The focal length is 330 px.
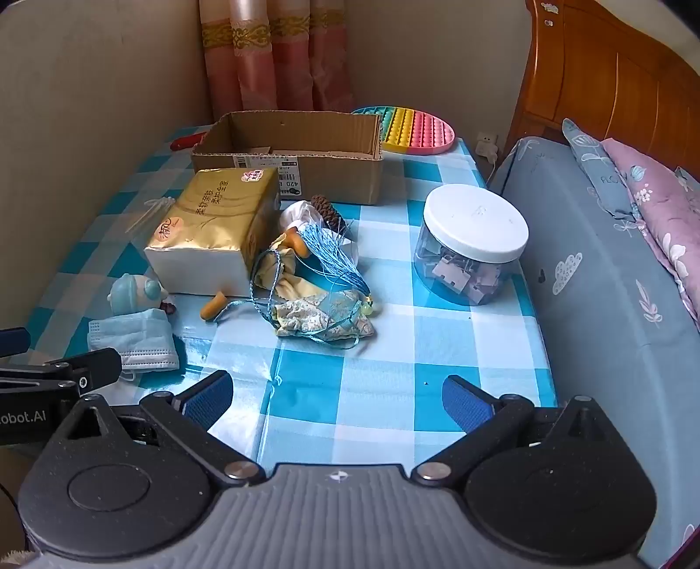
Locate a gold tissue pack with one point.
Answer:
(210, 232)

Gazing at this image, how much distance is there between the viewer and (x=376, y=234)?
346mm

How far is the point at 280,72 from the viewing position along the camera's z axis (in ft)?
1.934

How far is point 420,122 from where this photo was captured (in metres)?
0.536

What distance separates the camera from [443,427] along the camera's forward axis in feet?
0.714

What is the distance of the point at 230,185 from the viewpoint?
0.973 feet

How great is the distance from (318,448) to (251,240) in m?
0.173

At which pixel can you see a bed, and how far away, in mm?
[613,284], 483 mm

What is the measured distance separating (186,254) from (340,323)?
13.9cm

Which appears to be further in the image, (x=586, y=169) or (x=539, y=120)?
(x=539, y=120)

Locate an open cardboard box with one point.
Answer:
(293, 153)

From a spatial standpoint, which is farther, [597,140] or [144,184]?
[597,140]

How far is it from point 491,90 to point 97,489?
4.516ft

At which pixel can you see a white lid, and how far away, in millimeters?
(470, 245), 239 millimeters

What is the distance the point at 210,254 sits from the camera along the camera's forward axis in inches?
9.69

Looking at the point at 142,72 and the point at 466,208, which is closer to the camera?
the point at 466,208

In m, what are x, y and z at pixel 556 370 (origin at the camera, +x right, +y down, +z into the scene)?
(0.520, 0.167, 0.644)

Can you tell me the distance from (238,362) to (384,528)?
0.738 feet

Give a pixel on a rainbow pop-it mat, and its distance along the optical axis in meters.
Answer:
(416,129), 0.515 meters

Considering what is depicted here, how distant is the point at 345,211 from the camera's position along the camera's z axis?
36.9cm

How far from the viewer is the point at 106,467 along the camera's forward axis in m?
0.047

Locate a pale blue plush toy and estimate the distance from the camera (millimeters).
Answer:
[131,293], 236 millimeters

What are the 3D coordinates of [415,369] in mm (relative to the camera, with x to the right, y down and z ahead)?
(60, 54, 248)
